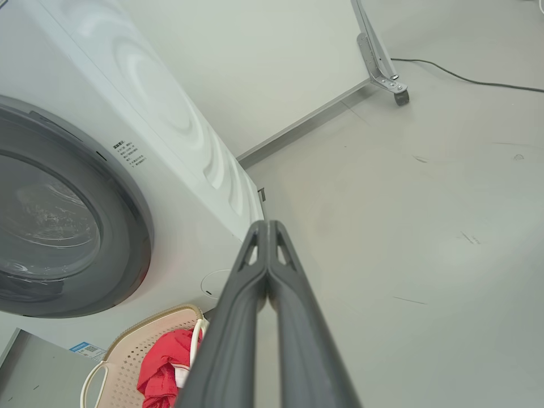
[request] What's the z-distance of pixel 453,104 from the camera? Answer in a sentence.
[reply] I'd estimate 0.810 m.
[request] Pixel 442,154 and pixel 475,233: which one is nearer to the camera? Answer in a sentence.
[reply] The closer one is pixel 475,233.
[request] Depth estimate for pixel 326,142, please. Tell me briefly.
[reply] 1.028 m from the camera.
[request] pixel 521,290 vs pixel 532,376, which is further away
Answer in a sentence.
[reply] That would be pixel 521,290.
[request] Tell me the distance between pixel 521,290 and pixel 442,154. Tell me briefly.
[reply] roughly 0.374 m
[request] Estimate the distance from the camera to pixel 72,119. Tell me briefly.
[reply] 0.383 m, roughly.
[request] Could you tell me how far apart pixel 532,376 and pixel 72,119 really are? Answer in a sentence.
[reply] It comes to 0.717 m.
